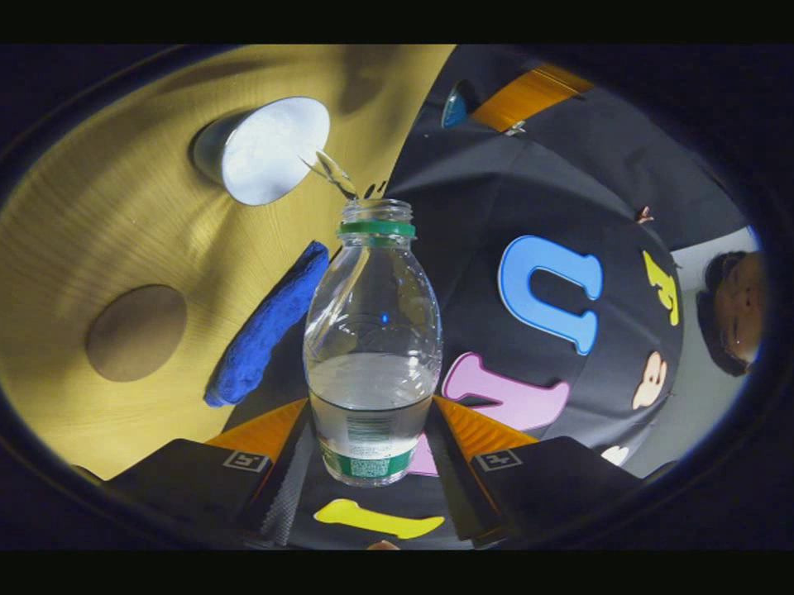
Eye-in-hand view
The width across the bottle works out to 0.06 m.
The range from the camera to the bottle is 0.10 m.
